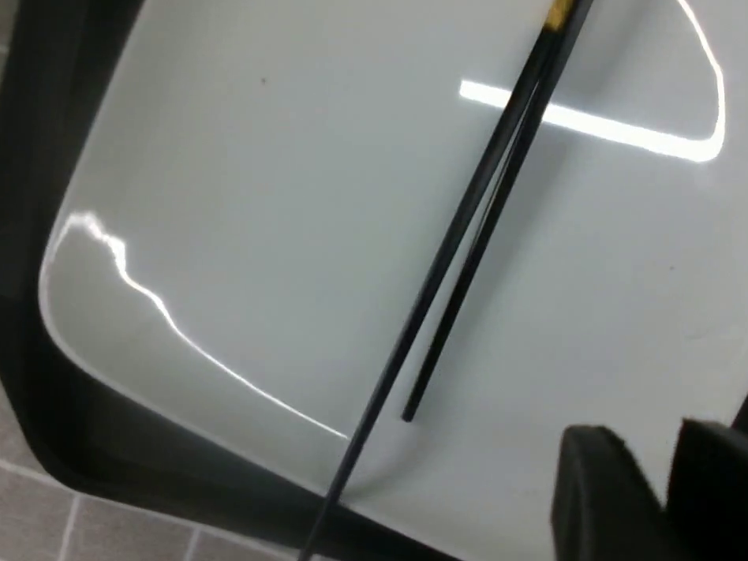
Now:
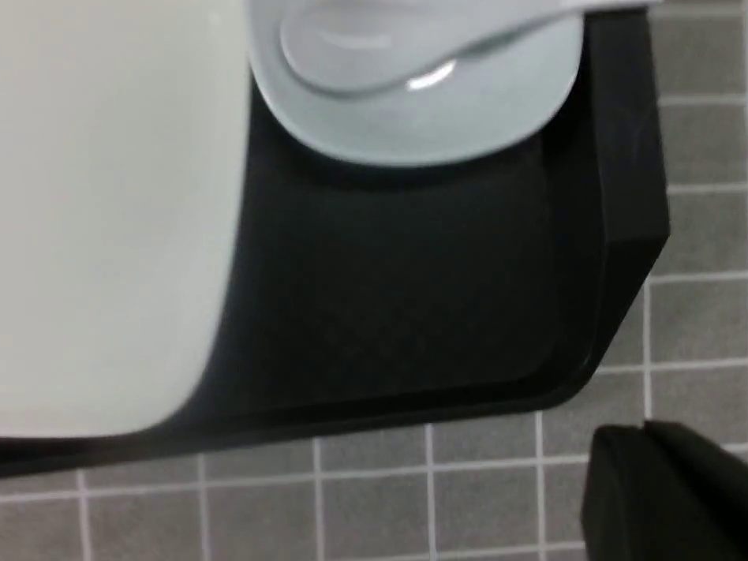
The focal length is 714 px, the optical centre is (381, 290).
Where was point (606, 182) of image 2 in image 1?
out of view
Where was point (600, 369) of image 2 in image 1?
out of view
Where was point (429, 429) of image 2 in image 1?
out of view
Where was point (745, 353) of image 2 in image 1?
out of view
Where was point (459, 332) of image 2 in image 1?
out of view
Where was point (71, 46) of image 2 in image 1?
[620, 162]
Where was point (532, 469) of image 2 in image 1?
out of view
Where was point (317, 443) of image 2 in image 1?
out of view
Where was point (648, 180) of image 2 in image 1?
out of view
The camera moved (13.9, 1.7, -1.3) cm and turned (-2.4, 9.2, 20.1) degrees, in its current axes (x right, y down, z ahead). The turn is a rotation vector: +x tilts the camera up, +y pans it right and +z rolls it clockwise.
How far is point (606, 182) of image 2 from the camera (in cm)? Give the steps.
Match in image 1: out of view, so can't triangulate
Estimated depth ≈ 26.5 cm
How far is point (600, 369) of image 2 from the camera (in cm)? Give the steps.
Match in image 1: out of view, so can't triangulate
Estimated depth ≈ 31.0 cm
